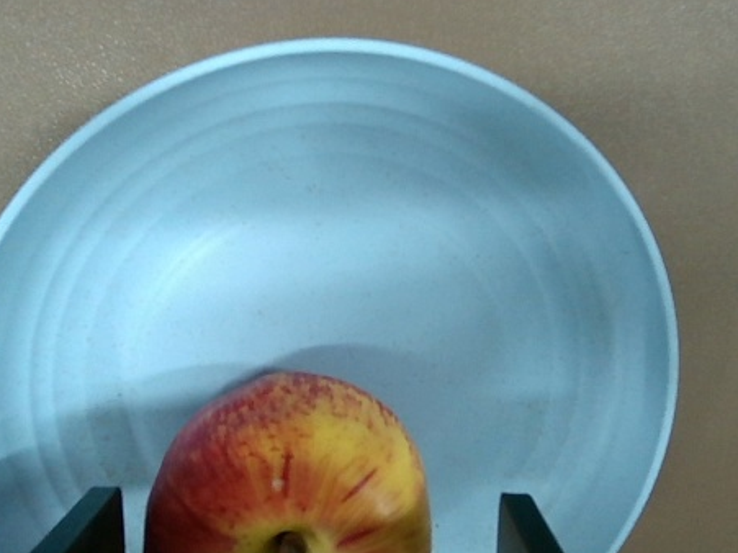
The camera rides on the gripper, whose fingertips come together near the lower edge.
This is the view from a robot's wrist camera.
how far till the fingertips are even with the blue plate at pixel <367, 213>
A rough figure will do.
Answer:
It's 3 centimetres.
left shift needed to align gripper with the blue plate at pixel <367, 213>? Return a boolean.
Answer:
false
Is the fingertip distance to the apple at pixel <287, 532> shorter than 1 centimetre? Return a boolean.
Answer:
false
